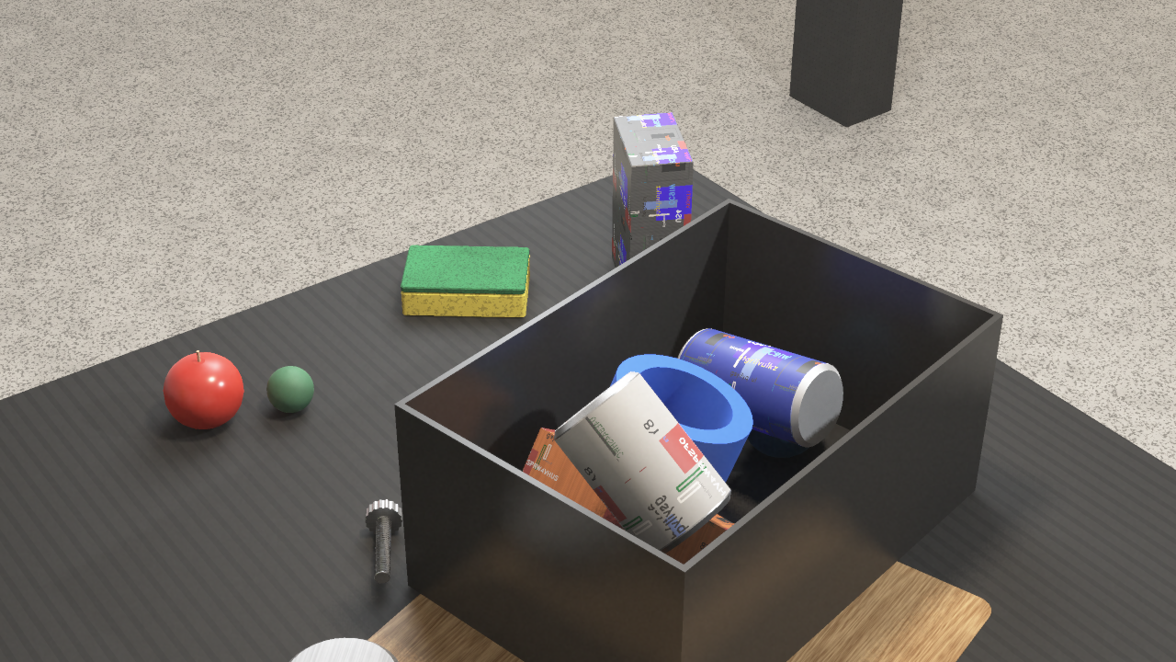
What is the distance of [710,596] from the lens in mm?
1132

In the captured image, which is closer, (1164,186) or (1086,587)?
(1086,587)

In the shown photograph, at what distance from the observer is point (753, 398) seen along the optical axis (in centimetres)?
134.9

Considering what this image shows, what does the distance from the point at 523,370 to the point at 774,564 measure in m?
0.258

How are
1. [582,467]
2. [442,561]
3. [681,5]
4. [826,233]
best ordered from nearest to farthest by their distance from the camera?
[582,467] < [442,561] < [826,233] < [681,5]

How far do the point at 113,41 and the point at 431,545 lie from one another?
312.3 centimetres

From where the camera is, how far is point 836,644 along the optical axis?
4.197 feet

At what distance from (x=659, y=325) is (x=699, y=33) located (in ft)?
9.219

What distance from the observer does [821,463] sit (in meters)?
1.183

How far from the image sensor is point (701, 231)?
1.446 metres

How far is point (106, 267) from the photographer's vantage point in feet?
10.891

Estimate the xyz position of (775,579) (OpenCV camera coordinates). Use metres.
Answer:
(0.127, 0.168, 1.198)

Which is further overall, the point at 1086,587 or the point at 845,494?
the point at 1086,587

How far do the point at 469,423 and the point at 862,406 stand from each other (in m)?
0.352

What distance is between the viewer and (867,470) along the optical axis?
124.5 centimetres

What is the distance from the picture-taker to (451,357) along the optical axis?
1576mm

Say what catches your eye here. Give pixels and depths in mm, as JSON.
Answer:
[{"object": "bolt", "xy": [383, 528], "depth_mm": 1355}, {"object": "can", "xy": [773, 384], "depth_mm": 1339}]

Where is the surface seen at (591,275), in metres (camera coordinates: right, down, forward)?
(0.003, -0.053, 1.688)
